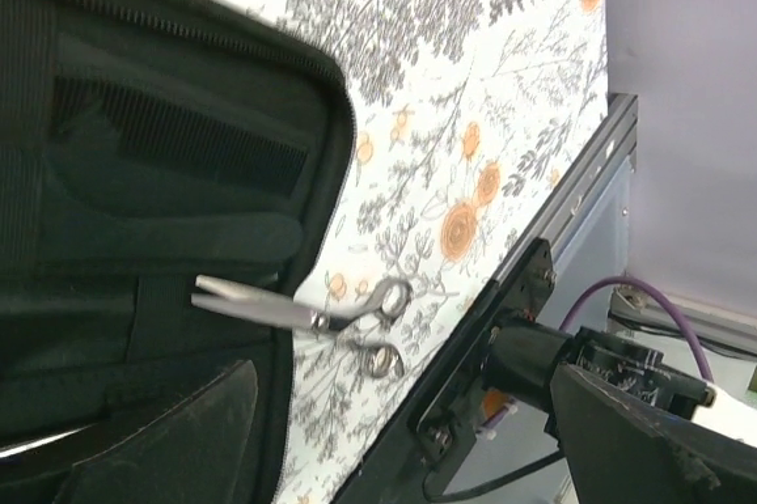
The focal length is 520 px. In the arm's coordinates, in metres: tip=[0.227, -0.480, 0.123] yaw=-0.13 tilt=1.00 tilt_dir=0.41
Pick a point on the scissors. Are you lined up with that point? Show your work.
Scissors: at (233, 300)
Spot straight below the gripper: (219, 299)
Offset right in the picture ≈ 0.005 m
Offset up in the picture ≈ -0.002 m
Picture right, in the arm's axes = (cos(yaw), sin(yaw)) = (cos(-0.13), sin(-0.13)) = (0.992, -0.130)
Picture up, in the arm's axes = (-sin(yaw), cos(yaw)) = (0.130, 0.992)
Move = offset right * picture right + offset up * picture up = 0.005 * (0.992, -0.130) + (-0.002) * (0.130, 0.992) = (0.005, -0.003) m
Target = tip + move = (0.227, -0.480) + (0.005, -0.003) = (0.232, -0.483) m
Distance to move = sqrt(0.005^2 + (-0.003)^2) = 0.006 m
Lined up (within 0.02 m)? 0.006 < 0.02, so yes
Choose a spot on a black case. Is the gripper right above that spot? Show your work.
Black case: at (178, 136)
Spot straight below the gripper: (219, 299)
Offset right in the picture ≈ -0.011 m
Offset up in the picture ≈ 0.061 m
Picture right, in the arm's axes = (cos(yaw), sin(yaw)) = (cos(-0.13), sin(-0.13)) = (0.992, -0.130)
Picture up, in the arm's axes = (-sin(yaw), cos(yaw)) = (0.130, 0.992)
Move = offset right * picture right + offset up * picture up = -0.011 * (0.992, -0.130) + 0.061 * (0.130, 0.992) = (-0.003, 0.062) m
Target = tip + move = (0.227, -0.480) + (-0.003, 0.062) = (0.224, -0.418) m
Distance to move = sqrt((-0.003)^2 + 0.062^2) = 0.062 m
Lined up (within 0.02 m)? 0.062 >= 0.02, so no
